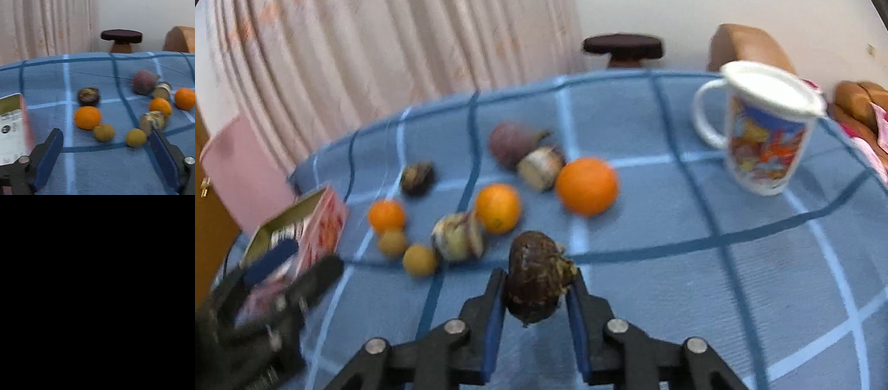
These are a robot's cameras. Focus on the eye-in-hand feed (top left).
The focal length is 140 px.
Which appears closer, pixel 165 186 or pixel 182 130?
pixel 165 186

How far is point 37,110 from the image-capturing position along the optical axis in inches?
9.89

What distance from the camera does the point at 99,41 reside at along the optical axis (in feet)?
8.117

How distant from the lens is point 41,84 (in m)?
0.288

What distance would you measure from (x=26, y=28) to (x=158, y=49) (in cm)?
209.2

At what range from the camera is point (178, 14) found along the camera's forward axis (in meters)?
1.788

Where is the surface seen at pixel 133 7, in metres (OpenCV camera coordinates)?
(0.587, -1.497, 1.998)

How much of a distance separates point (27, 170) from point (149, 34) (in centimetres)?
255.7

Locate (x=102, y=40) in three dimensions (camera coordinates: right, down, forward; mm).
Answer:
(88, -1018, 2462)

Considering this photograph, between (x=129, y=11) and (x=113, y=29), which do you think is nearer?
(x=129, y=11)

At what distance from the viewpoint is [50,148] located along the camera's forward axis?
0.292 feet

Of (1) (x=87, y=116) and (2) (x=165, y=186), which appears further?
(1) (x=87, y=116)

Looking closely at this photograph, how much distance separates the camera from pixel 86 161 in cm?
16.7

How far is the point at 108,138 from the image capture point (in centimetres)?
18.7

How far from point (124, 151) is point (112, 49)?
80.15 inches

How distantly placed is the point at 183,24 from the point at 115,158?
2529mm

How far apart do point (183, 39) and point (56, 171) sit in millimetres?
1392

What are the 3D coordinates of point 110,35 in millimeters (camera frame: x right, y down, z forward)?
(164, -837, 1837)

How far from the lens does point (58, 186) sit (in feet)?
0.446

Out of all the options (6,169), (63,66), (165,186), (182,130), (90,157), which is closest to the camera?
(6,169)

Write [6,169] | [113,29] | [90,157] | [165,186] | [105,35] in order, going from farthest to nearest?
[113,29]
[105,35]
[90,157]
[165,186]
[6,169]

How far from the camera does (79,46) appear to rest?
1.971 metres

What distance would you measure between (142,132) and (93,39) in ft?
7.639
